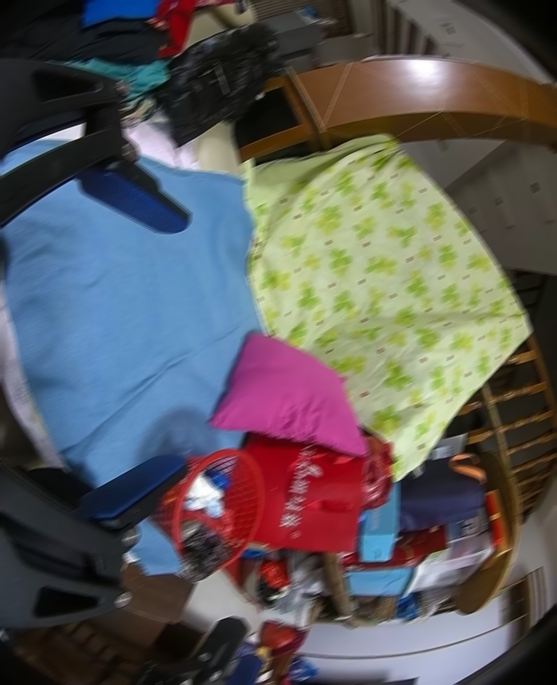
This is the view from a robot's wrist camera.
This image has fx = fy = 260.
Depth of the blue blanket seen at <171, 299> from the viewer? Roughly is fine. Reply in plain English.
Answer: 22 inches or so.
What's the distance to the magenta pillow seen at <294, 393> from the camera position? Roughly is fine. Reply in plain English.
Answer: The magenta pillow seen at <294, 393> sits about 25 inches away.
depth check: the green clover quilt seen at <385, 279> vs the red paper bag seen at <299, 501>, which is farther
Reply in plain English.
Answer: The farther one is the green clover quilt.
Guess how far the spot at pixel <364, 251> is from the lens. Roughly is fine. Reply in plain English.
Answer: The spot at pixel <364, 251> sits about 42 inches away.
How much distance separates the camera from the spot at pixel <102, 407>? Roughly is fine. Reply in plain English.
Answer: Depth: 13 inches.
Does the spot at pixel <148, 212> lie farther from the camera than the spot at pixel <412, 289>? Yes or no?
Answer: No.
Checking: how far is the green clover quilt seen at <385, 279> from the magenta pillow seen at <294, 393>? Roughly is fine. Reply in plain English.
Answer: Roughly 30 inches.
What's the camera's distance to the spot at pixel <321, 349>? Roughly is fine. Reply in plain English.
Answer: Its depth is about 44 inches.
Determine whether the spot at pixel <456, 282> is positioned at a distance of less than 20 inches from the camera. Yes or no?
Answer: No.
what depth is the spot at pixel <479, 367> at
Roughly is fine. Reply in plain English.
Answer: Looks like 35 inches.
